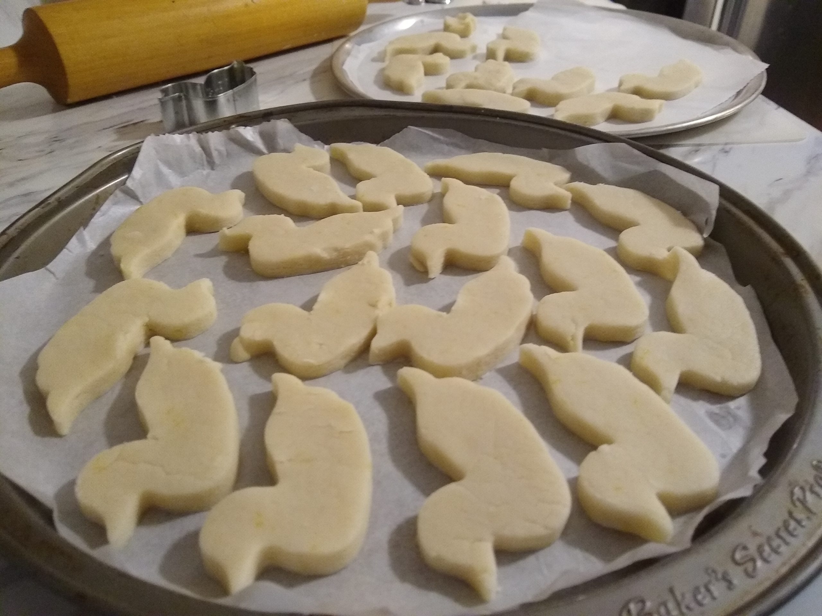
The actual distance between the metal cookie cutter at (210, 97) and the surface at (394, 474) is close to thirty-two centimetres.
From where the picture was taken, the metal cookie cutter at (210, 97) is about fifty-eight centimetres away.
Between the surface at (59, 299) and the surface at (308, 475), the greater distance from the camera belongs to the surface at (59, 299).
